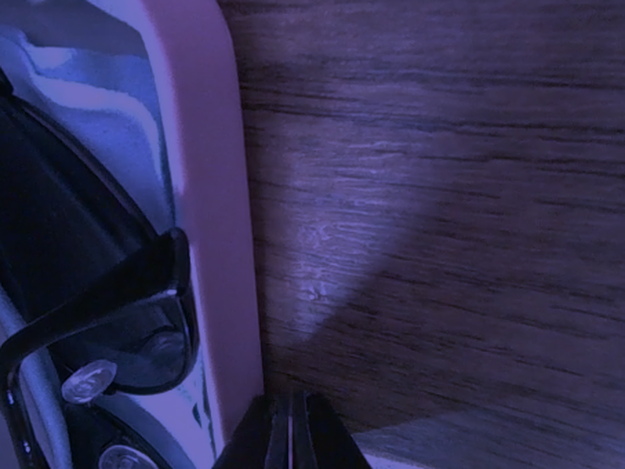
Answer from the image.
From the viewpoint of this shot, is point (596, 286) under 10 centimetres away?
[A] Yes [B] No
A

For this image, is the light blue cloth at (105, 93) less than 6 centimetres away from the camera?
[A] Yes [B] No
B

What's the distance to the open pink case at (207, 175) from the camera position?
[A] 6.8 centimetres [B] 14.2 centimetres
A

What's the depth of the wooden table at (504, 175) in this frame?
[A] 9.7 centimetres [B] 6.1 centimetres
B

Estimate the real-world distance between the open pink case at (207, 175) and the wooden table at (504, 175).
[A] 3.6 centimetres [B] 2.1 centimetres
A

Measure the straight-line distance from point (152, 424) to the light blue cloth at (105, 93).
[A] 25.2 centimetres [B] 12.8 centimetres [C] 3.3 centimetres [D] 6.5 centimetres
D

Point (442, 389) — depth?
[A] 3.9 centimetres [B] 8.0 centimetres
B

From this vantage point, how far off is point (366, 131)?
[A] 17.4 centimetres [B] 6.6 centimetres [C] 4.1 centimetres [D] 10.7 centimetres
B

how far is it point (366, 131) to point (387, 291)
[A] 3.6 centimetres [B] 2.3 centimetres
B

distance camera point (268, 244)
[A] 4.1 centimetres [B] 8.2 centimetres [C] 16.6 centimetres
B

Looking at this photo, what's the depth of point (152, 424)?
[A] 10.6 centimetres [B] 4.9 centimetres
A

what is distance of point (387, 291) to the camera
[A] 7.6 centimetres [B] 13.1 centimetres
A

